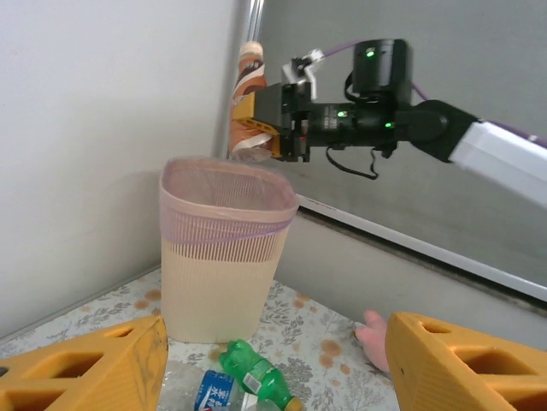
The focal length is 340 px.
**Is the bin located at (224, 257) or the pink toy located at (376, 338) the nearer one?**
the bin

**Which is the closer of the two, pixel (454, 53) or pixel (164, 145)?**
pixel (454, 53)

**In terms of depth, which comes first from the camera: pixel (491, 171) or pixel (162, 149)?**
pixel (491, 171)

